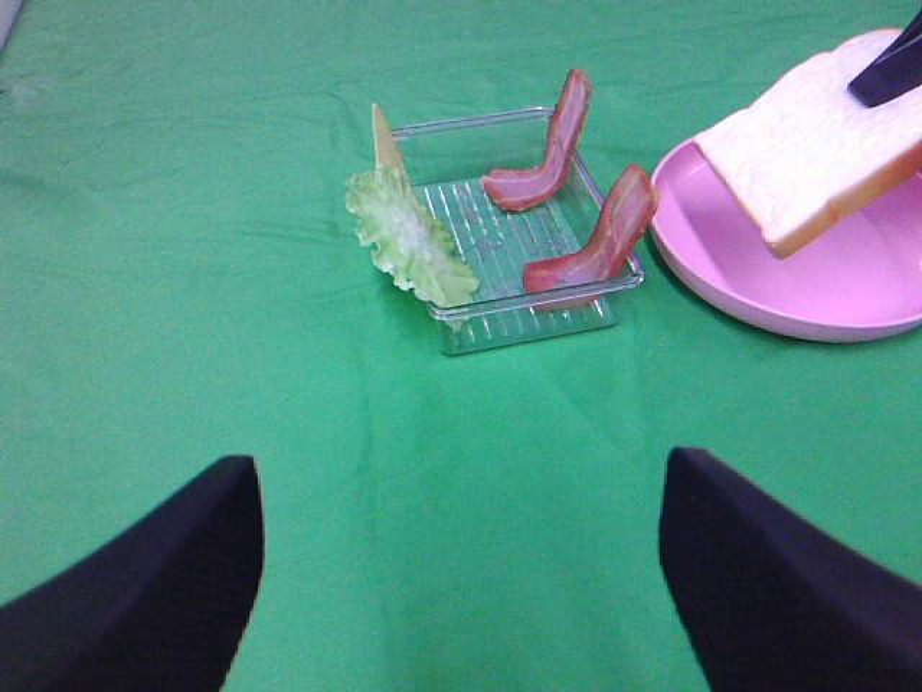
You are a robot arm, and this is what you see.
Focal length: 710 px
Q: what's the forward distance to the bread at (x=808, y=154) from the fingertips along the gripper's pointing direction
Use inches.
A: 11.8 in
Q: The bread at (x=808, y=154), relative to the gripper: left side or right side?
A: Right
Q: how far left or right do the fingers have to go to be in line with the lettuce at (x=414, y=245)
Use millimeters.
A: Left by 22 mm
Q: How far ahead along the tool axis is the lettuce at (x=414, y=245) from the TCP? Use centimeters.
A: 31.8 cm
